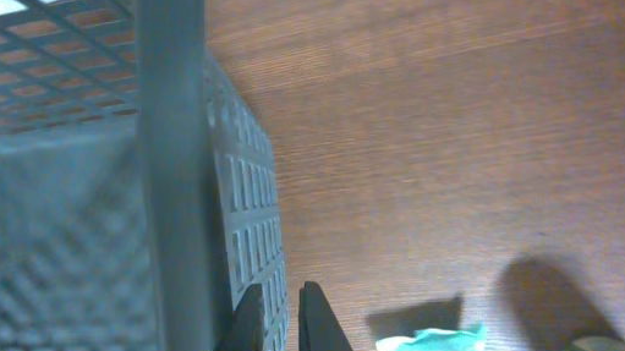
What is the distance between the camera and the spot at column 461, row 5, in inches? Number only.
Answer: 14.0
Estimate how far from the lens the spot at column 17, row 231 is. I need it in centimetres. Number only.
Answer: 38.7
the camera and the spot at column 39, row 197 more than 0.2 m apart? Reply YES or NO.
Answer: YES
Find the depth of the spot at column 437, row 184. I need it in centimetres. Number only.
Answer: 35.2
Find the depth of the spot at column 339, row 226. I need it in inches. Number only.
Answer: 14.3
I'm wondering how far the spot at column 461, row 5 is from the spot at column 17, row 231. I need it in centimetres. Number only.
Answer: 48.3
